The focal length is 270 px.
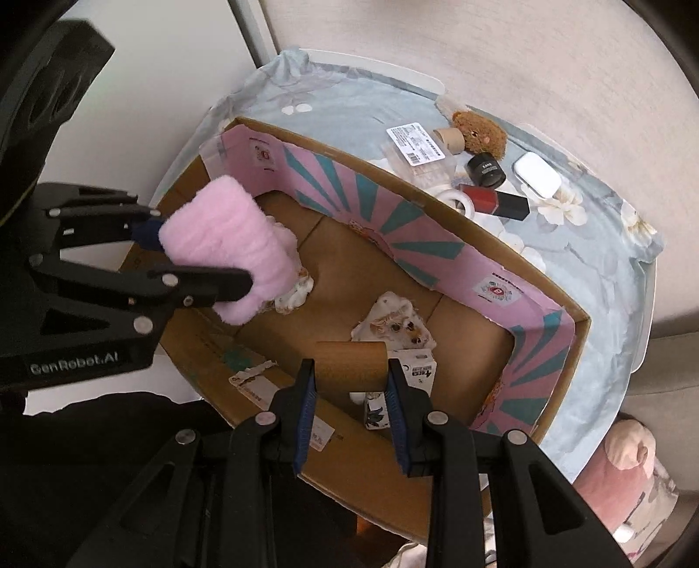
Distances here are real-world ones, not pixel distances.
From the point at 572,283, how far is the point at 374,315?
21.0cm

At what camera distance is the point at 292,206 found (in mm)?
268

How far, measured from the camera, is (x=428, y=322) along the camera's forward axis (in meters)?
0.224

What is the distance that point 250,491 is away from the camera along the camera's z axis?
1.88 inches

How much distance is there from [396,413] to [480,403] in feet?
0.513

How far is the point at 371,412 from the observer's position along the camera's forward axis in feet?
0.660

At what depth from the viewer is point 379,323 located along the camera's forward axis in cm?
22.4

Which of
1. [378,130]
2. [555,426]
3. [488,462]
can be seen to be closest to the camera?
[488,462]

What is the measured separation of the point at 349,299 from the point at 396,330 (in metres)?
0.050

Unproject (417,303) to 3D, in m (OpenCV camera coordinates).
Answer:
(0.061, 0.007, 0.229)

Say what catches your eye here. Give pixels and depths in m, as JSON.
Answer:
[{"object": "brown cylinder", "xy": [351, 365], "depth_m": 0.111}]

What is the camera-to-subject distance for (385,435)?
20.2cm

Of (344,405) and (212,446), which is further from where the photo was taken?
(344,405)

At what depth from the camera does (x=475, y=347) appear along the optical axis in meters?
0.213

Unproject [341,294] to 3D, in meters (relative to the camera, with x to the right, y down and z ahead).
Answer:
(-0.006, 0.000, 0.240)

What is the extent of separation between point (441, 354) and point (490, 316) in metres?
0.055

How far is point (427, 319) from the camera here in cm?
22.5

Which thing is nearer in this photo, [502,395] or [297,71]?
[502,395]
